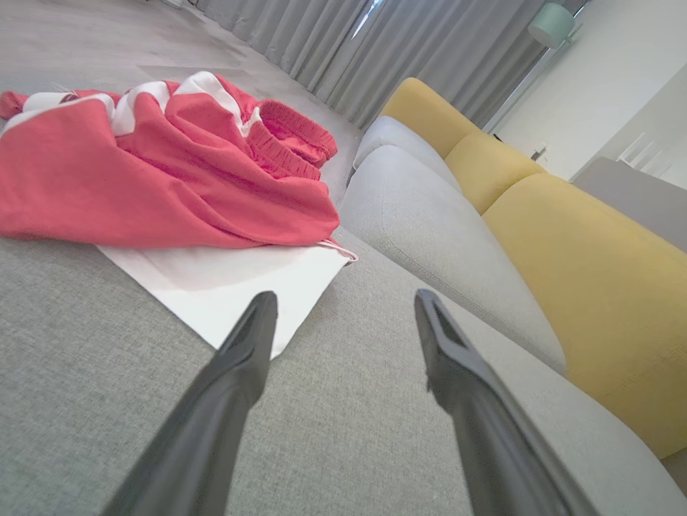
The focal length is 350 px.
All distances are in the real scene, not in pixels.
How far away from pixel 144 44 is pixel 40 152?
1.972 m

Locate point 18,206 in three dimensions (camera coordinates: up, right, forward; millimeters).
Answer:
(27, -172, 180)

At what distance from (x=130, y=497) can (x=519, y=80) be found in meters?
4.032

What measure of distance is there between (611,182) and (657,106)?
0.466m

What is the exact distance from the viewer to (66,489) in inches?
4.87

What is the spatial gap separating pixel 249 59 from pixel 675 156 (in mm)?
2881

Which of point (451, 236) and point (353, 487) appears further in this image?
point (451, 236)

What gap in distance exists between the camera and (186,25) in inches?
98.37

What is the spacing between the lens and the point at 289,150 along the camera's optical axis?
0.266 m

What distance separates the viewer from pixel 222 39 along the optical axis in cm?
287.5

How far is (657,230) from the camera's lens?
47.16 inches

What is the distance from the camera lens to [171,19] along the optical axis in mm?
2350

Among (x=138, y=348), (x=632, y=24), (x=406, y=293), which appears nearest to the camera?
(x=138, y=348)

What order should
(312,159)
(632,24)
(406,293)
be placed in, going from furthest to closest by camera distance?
(632,24)
(406,293)
(312,159)

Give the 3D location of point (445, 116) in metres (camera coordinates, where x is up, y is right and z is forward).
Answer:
(1.067, 0.770, 2.674)

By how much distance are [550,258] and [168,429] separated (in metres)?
1.255

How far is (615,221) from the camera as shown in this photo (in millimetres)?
1023

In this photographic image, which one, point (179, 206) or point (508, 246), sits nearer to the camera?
point (179, 206)

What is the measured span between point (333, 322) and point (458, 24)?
3724mm

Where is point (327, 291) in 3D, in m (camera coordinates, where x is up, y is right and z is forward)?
(-0.029, -0.014, 0.304)

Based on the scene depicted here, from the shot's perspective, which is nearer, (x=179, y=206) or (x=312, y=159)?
(x=179, y=206)

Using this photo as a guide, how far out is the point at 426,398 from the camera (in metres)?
0.271

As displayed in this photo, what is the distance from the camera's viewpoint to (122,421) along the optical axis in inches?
5.86
